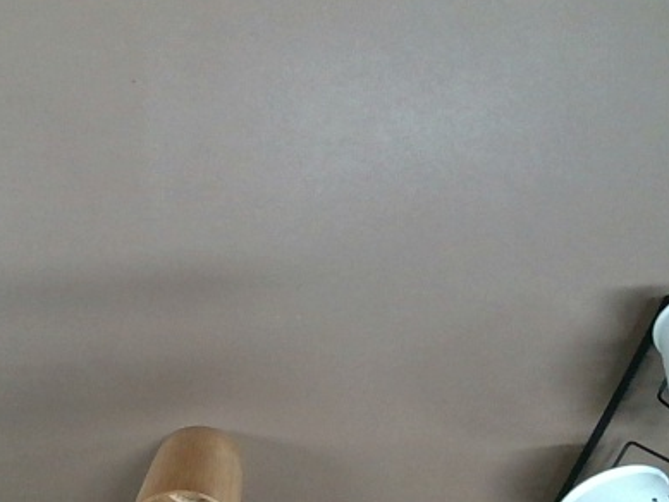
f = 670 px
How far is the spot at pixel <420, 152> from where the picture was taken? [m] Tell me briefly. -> Measured from the camera, the spot at pixel <420, 152> is 0.565 m away.
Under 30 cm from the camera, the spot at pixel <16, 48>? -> No.
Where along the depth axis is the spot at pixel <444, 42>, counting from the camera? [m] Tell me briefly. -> The camera is separated from the spot at pixel <444, 42> by 0.555 m.
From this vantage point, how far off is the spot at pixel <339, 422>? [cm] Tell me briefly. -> The spot at pixel <339, 422> is at a depth of 58.7 cm.
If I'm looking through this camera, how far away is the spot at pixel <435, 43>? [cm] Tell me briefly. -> The spot at pixel <435, 43> has a depth from the camera of 55.5 cm.
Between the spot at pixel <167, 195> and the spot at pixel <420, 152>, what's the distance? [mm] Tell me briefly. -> The distance from the spot at pixel <167, 195> to the spot at pixel <420, 152> is 214 mm.
